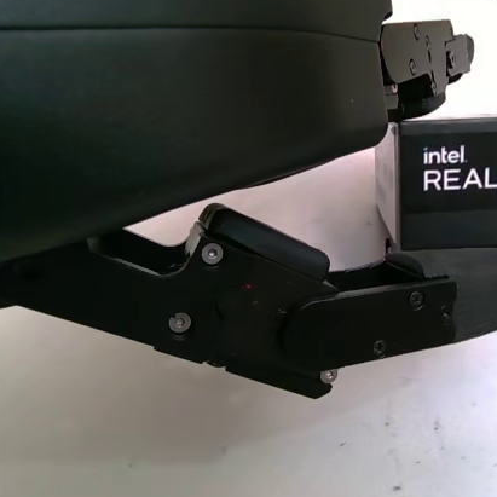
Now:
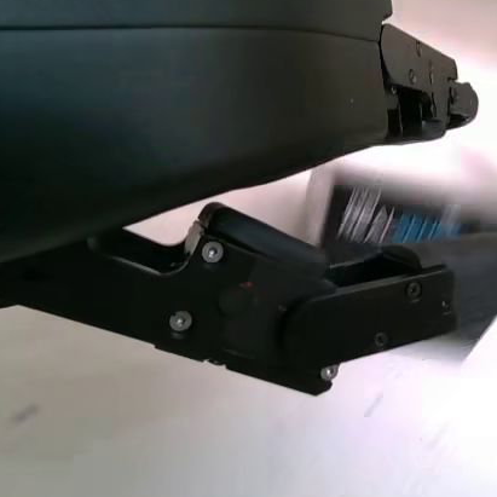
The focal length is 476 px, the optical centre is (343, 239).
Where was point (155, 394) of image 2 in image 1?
[224, 458]
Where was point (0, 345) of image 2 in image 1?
[41, 427]
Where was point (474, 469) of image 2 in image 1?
out of view
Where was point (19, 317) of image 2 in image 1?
[61, 389]
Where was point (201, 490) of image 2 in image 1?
out of view
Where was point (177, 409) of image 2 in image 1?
[254, 473]
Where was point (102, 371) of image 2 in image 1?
[157, 439]
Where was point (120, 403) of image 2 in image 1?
[182, 478]
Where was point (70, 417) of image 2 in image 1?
out of view
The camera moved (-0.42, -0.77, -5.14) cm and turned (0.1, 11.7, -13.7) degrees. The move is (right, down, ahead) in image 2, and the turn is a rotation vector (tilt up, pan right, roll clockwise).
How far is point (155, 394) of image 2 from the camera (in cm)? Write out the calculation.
In image 1: (224, 458)
Lens distortion: small
Without the rotation = (224, 458) rotated by (-0.1, -11.7, 13.7) degrees = (59, 429)
Parallax in x = 59 - 155 = -96 px
Pixels from centre = 59 - 343 = -284 px
Depth = (focal length * move right - pixels from centre * move ahead) / parallax = (476 * (-0.42) - (-284) * (-5.14)) / (-96) = (-199.92 - 1459.76) / (-96) = -1659.68 / (-96) = 17.3 cm
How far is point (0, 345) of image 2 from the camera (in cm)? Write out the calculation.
In image 1: (41, 427)
Lens distortion: small
Without the rotation = (41, 427) rotated by (-0.1, -11.7, 13.7) degrees = (-164, 359)
Parallax in x = -164 - 0 = -164 px
Pixels from centre = -164 - 343 = -507 px
Depth = (focal length * move right - pixels from centre * move ahead) / parallax = (476 * (-0.42) - (-507) * (-5.14)) / (-164) = (-199.92 - 2605.98) / (-164) = -2805.9 / (-164) = 17.1 cm
